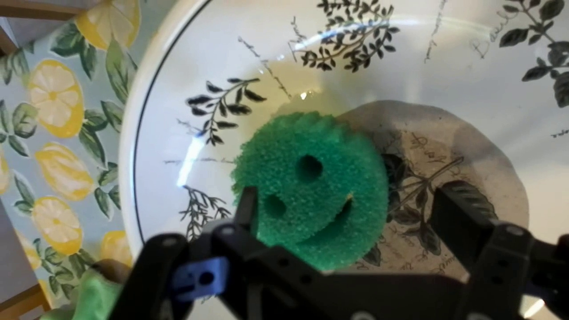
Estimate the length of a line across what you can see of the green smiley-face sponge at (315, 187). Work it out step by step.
True span ≈ 9.1 cm
Edge pixels: (240, 152), (385, 221)
Span in the image = √((385 - 240)² + (221 - 152)²) = 161 px
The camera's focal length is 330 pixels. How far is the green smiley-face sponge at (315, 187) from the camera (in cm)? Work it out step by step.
Depth = focal length × true span / span in the image = 330 × 9.1 / 161 = 18.7 cm
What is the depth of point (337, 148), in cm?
17.0
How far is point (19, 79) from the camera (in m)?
0.335
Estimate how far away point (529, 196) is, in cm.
18.2
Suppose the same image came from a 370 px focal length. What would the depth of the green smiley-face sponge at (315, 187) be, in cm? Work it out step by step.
Depth = focal length × true span / span in the image = 370 × 9.1 / 161 = 20.9 cm
